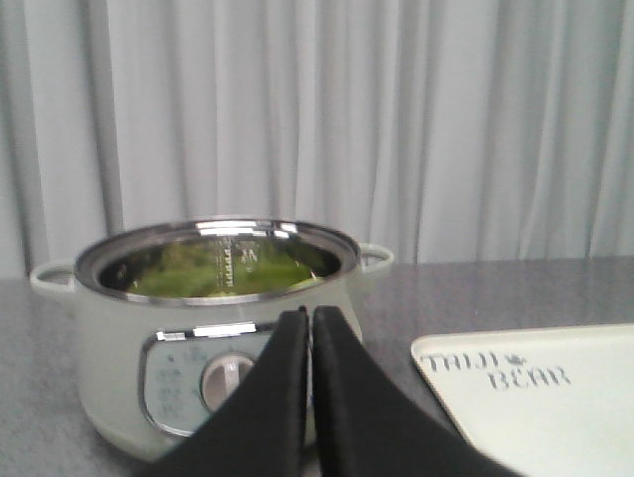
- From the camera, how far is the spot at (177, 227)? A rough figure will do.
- 0.51 m
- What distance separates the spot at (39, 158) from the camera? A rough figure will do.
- 0.70 m
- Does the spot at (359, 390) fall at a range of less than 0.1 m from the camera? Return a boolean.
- True
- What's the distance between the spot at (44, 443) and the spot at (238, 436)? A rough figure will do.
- 0.40 m
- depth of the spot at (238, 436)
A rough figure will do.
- 0.07 m
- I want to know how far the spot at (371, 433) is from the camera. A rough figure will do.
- 0.07 m
